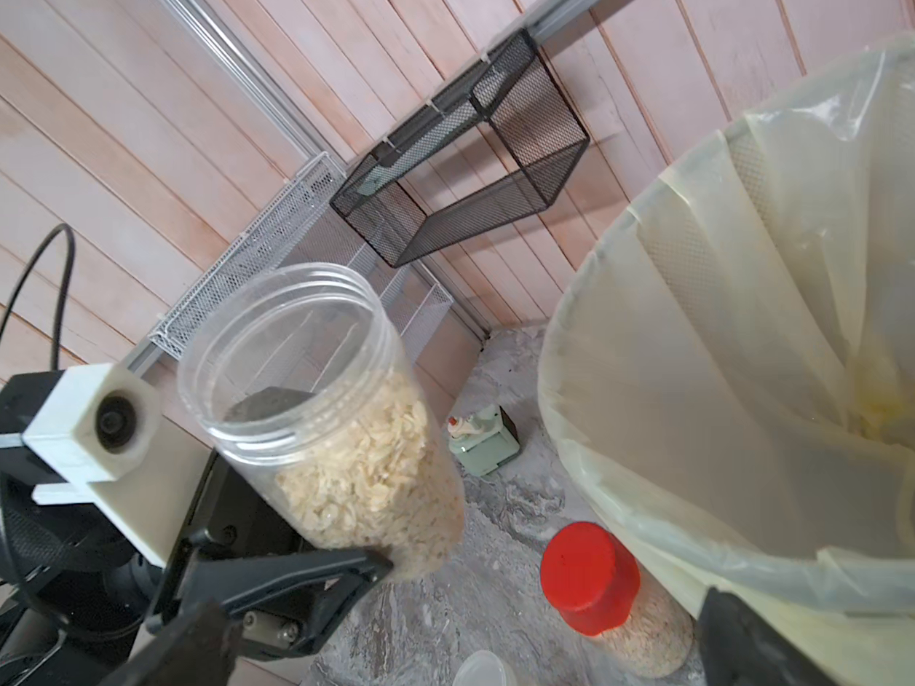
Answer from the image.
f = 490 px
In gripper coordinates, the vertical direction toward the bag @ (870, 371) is down.
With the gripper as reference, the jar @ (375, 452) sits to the left.
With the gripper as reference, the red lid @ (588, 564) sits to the right.
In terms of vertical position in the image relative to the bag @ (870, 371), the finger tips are further down.
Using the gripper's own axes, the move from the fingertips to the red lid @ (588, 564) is 8.4 cm right, 20.5 cm down and 19.1 cm forward.
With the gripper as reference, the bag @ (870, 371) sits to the right.
